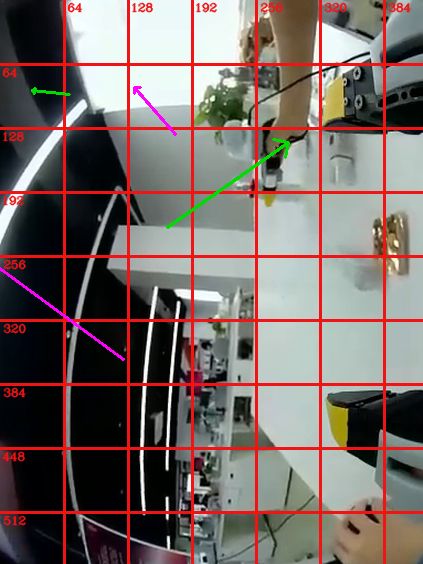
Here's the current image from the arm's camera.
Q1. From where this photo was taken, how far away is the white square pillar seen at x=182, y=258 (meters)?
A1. About 3.09 metres from the camera.

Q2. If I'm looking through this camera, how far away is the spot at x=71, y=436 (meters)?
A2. 2.15 metres or so.

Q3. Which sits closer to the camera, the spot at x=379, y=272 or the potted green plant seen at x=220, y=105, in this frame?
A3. The spot at x=379, y=272 is closest.

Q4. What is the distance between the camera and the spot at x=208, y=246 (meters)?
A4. Somewhere near 3.12 metres.

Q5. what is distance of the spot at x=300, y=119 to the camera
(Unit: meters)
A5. It's about 0.32 metres away.

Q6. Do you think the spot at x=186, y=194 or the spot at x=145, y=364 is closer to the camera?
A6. It looks like the spot at x=186, y=194 is nearer.

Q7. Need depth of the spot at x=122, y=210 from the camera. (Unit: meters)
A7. Roughly 3.54 metres.

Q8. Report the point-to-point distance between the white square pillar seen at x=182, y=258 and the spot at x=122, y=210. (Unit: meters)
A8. The distance is about 1.46 metres.

